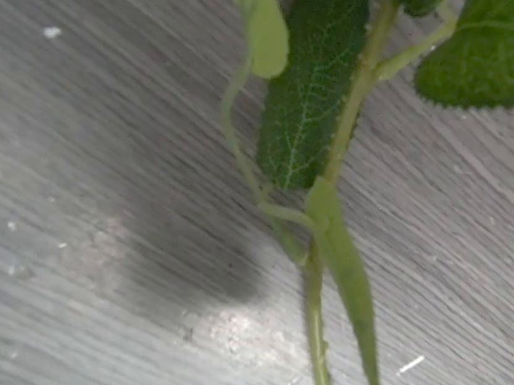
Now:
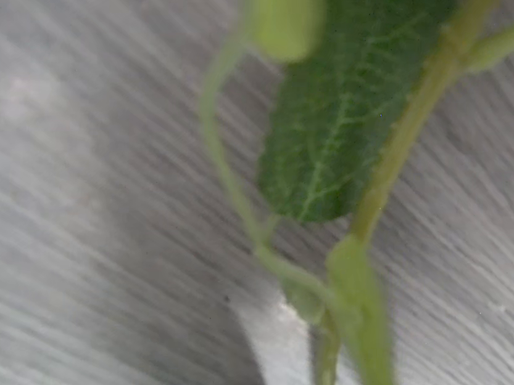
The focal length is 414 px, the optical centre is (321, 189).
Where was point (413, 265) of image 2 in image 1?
[363, 228]
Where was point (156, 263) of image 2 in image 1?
[179, 241]
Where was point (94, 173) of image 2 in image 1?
[135, 176]
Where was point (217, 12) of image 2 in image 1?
[213, 63]
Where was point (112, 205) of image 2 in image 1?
[148, 198]
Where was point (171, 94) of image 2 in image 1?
[186, 118]
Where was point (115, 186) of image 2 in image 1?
[150, 184]
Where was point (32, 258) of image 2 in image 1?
[91, 243]
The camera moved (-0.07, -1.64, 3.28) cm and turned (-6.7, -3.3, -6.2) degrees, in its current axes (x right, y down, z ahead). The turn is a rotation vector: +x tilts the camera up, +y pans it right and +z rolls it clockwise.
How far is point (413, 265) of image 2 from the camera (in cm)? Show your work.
In image 1: (363, 228)
Lens distortion: small
Corrected for the turn = (363, 228) rotated by (6.7, 3.3, 6.2) degrees = (385, 185)
Parallax in y = 185 - 265 = -80 px
Pixels from centre = 185 - 189 = -4 px
Depth = (focal length * move down - pixels from centre * move ahead) / parallax = (414 * (-1.64) - (-4) * 3.28) / (-80) = (-678.96 - (-13.12)) / (-80) = -665.84 / (-80) = 8.3 cm
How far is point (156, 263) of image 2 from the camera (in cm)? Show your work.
In image 1: (179, 241)
Lens distortion: small
Corrected for the turn = (179, 241) rotated by (6.7, 3.3, 6.2) degrees = (204, 178)
Parallax in y = 178 - 263 = -85 px
Pixels from centre = 178 - 189 = -11 px
Depth = (focal length * move down - pixels from centre * move ahead) / parallax = (414 * (-1.64) - (-11) * 3.28) / (-85) = (-678.96 - (-36.08)) / (-85) = -642.88 / (-85) = 7.6 cm
